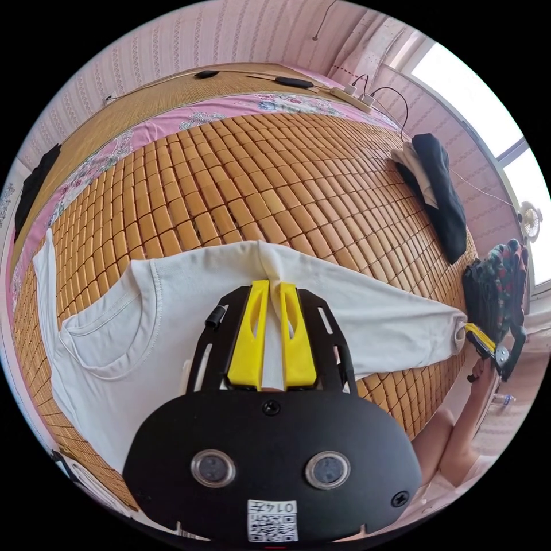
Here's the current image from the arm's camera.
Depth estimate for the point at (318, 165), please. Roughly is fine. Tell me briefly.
24 cm.
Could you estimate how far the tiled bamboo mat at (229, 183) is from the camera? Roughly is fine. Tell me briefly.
Looks like 20 cm.
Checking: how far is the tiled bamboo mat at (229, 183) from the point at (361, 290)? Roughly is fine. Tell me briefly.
approx 24 cm
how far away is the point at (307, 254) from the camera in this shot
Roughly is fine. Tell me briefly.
The depth is 21 cm.
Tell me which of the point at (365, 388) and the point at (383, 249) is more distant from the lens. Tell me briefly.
Farther: the point at (383, 249)
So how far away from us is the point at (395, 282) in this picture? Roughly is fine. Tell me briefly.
Its depth is about 23 cm.
